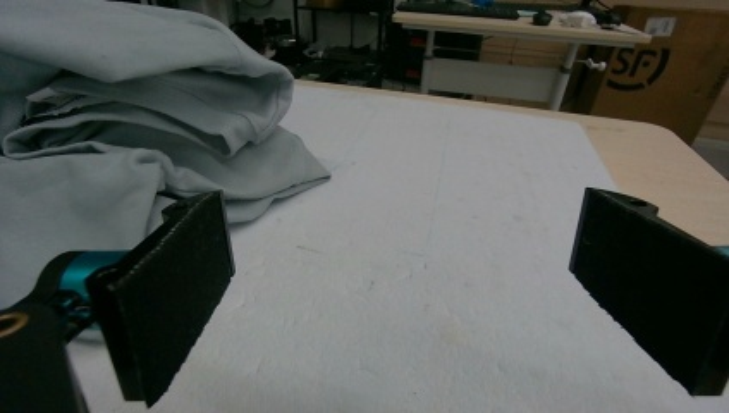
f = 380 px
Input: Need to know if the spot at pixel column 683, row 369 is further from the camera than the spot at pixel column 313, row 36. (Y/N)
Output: N
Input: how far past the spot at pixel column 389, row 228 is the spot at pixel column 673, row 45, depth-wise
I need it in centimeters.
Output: 144.8
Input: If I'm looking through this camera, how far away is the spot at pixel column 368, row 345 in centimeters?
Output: 14.7
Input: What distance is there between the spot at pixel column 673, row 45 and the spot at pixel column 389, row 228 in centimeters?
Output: 212.0
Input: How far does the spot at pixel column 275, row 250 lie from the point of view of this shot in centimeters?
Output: 19.1
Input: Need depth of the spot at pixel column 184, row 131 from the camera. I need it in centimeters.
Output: 18.7
